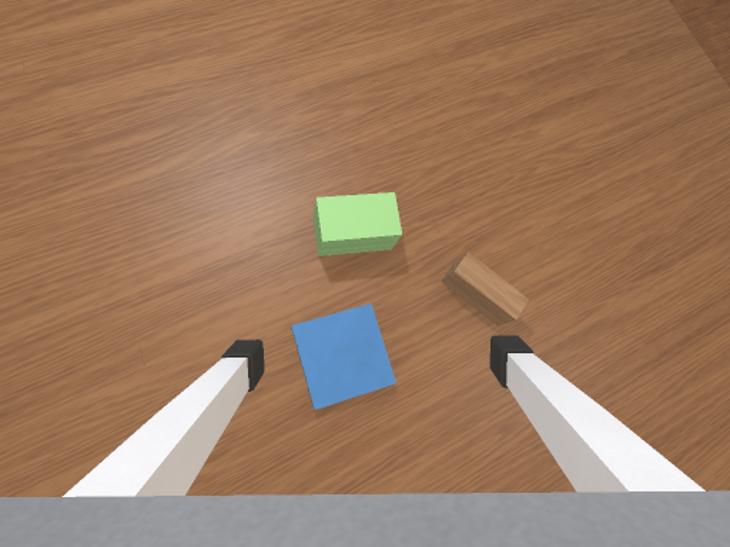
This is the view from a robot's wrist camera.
By my estimate, the block seen at x=357, y=224 is three hundred ninety-four millimetres from the camera.
Of point x=148, y=334 and point x=605, y=3, the shallower in depth is point x=148, y=334.
Point x=69, y=485 has a depth from the camera of three hundred forty-six millimetres.
The depth at point x=183, y=57 is four hundred fifty-four millimetres.
The tile seen at x=342, y=355 appears at a camera distance of three hundred ninety-seven millimetres.
Looking through the camera, point x=347, y=420 is about three hundred ninety-three millimetres away.
